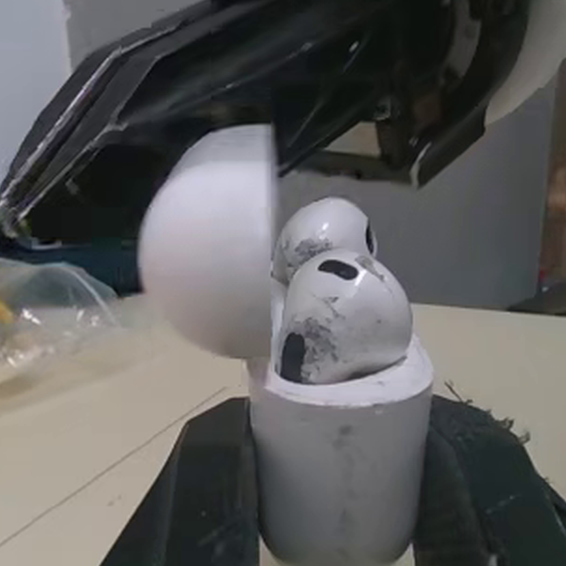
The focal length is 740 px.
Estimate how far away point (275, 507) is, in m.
0.081
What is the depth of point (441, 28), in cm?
13.4
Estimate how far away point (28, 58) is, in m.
0.824
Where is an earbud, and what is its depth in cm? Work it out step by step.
Position in the image: (348, 311)
Edge pixels: (344, 251), (344, 380)
Size in the image = 380 - 251 = 129 px
Actual size: about 1.3 cm
Depth = focal length * actual size / size in the image = 740 * 1.3 / 129 = 7.5 cm
